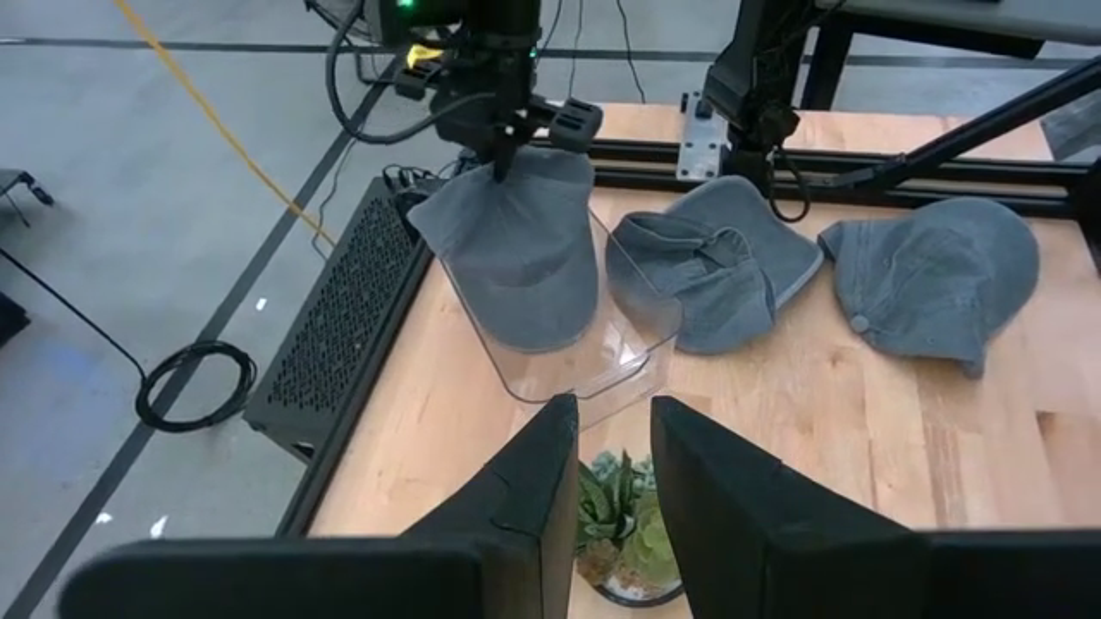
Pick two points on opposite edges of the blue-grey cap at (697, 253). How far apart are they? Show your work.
Actual span ≈ 17.4 cm
Endpoints: (647, 213), (775, 315)
Apparent span = √((775 - 647)² + (315 - 213)²) = 164 px
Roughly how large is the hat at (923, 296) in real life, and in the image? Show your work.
Actual span ≈ 19.8 cm
Endpoints: (845, 313), (1038, 272)
Apparent span = √((1038 - 845)² + (313 - 272)²) = 197 px
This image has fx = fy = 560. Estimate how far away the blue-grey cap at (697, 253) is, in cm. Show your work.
Distance from the camera = focal length × actual span / apparent span = 560 × 17.4 / 164 = 59.4 cm
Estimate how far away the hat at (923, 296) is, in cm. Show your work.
Distance from the camera = focal length × actual span / apparent span = 560 × 19.8 / 197 = 56.3 cm
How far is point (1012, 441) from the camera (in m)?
0.485
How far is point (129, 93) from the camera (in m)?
2.892
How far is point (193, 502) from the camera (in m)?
1.474
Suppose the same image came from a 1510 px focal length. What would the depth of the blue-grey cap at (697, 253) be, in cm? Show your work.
Distance from the camera = focal length × actual span / apparent span = 1510 × 17.4 / 164 = 160.2 cm
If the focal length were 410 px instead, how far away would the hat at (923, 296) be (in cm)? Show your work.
Distance from the camera = focal length × actual span / apparent span = 410 × 19.8 / 197 = 41.2 cm
